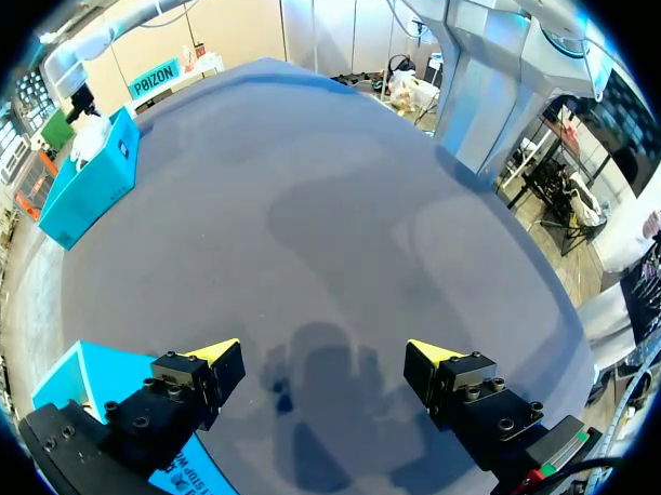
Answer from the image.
| est. distance the spot at pixel 217,439 to the spot at pixel 220,93 (inches) | 35.6 |
| farther from viewpoint the spot at pixel 390,217 vs the spot at pixel 217,439 | spot at pixel 390,217 |
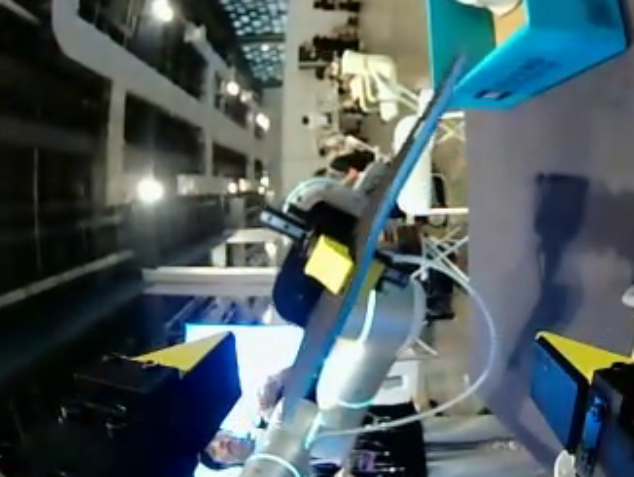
| est. distance the spot at pixel 251,2 to the spot at pixel 115,343 (inches) | 248.7 |
| farther from viewpoint the spot at pixel 494,150 vs the spot at pixel 251,2 | spot at pixel 251,2 |
